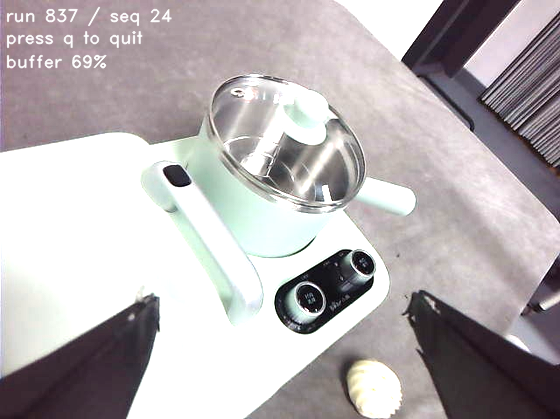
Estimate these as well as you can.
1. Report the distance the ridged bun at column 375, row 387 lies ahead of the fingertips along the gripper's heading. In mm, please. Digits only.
197
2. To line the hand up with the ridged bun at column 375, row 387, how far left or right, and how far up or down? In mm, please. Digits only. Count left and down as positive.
(-85, 227)
